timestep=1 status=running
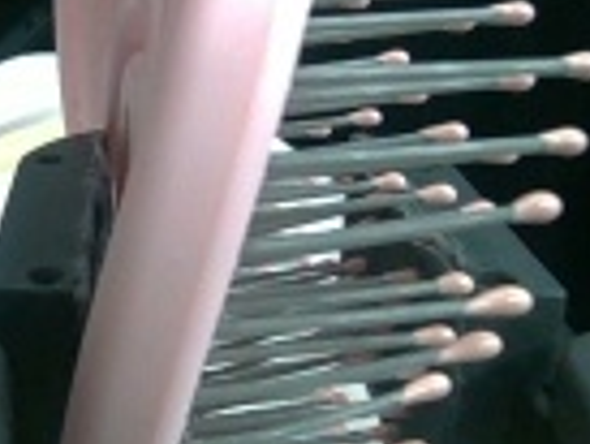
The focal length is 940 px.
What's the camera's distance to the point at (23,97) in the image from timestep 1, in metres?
0.116
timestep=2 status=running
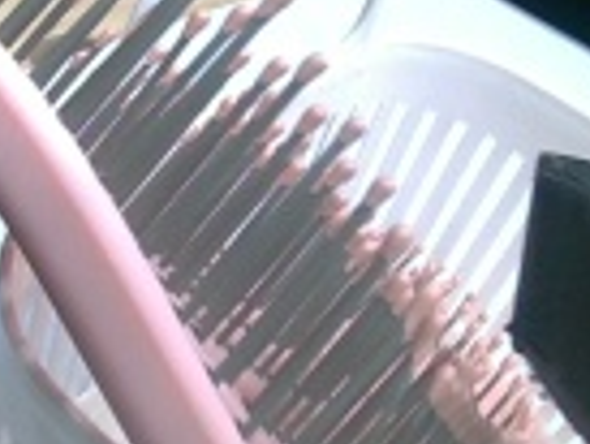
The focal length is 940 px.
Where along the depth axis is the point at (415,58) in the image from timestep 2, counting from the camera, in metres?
0.235
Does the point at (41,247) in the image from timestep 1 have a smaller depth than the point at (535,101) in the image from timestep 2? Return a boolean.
True
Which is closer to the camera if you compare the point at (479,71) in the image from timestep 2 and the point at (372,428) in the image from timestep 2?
point at (372,428) in the image from timestep 2
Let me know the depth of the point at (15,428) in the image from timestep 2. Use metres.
0.132
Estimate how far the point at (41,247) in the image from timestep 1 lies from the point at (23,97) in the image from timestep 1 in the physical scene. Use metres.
0.039
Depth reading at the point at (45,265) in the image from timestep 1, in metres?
0.080
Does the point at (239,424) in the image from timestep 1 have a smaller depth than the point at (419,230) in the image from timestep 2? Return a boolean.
True
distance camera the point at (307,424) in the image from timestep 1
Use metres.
0.085
